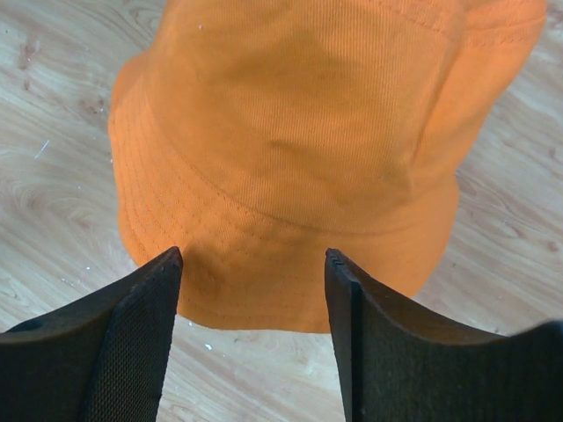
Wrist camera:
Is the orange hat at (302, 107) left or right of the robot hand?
right
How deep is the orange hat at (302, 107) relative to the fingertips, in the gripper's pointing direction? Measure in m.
0.021
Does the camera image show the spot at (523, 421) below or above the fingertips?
below
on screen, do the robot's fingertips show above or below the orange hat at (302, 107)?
below
